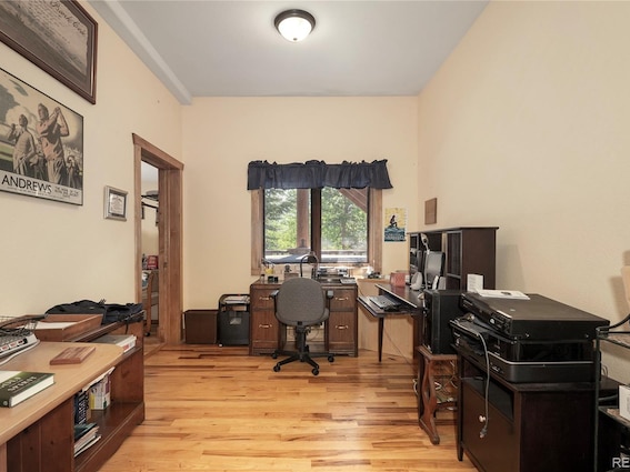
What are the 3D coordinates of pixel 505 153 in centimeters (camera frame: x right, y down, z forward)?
(139, -60, 208)

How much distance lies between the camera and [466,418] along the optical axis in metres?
1.73

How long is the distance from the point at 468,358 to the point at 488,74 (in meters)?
2.15

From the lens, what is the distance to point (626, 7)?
125 centimetres

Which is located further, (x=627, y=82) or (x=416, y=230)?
(x=416, y=230)

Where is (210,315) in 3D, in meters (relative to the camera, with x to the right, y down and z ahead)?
(-1.31, 1.01, 3.77)

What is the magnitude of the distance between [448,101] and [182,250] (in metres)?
3.63

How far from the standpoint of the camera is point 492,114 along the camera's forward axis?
2214 mm

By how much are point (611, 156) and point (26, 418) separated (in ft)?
8.11

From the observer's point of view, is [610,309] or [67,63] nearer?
[610,309]

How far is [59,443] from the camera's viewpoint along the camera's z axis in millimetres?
1476

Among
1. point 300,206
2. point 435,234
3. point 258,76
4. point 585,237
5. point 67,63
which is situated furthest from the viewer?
point 300,206

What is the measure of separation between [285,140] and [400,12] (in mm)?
1980

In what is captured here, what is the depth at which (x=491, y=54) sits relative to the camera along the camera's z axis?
2.24m

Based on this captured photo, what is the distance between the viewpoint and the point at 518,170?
194 cm

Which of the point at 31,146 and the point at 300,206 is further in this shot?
the point at 300,206

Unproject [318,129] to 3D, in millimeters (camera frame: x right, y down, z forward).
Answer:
(53, -1420, 3909)

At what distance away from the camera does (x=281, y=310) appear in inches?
120

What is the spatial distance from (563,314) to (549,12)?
1.74 meters

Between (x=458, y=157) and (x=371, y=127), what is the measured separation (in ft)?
4.77

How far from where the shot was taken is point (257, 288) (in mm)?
3496

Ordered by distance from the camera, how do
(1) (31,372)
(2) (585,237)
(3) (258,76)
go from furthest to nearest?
(3) (258,76)
(2) (585,237)
(1) (31,372)

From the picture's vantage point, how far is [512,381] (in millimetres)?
1283
